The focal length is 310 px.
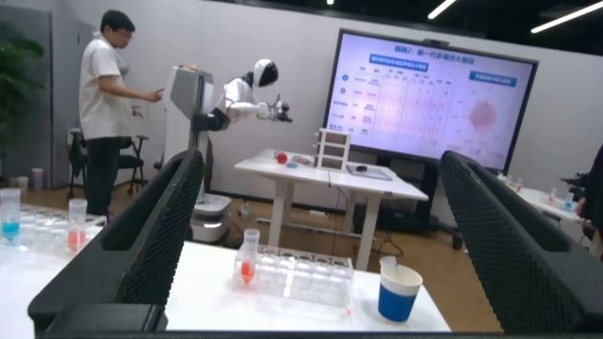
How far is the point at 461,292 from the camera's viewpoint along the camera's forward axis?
2194mm

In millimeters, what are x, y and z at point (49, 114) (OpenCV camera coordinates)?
(-2409, -564, 2919)

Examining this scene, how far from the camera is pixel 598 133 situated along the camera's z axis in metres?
3.211

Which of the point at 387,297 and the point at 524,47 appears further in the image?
the point at 524,47

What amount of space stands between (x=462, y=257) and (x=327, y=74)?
228.5 centimetres

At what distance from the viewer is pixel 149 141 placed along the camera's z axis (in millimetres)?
3612

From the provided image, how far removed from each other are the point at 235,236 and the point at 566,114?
142.95 inches

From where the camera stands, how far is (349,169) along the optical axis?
2.371 meters

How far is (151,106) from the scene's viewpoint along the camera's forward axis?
352.0 cm

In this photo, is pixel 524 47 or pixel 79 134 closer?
pixel 79 134

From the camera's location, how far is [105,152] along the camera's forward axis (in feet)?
7.100

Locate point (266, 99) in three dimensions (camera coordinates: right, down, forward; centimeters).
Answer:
(-36.9, -82.3, 342.8)

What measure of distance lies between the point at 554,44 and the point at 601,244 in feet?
15.047

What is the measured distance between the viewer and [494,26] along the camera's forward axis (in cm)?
498.4

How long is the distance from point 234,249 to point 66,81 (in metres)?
2.453

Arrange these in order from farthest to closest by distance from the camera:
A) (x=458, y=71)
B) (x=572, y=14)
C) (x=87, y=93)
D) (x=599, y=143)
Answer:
(x=572, y=14), (x=599, y=143), (x=458, y=71), (x=87, y=93)

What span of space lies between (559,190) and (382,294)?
3.881 meters

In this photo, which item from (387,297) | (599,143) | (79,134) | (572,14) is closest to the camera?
(387,297)

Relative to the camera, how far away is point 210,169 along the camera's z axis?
3.416 meters

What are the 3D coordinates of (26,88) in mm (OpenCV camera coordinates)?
(-2418, -745, 2686)

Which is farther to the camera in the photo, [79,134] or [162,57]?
[162,57]

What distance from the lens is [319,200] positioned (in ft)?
12.279

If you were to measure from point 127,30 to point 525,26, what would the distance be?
19.044ft
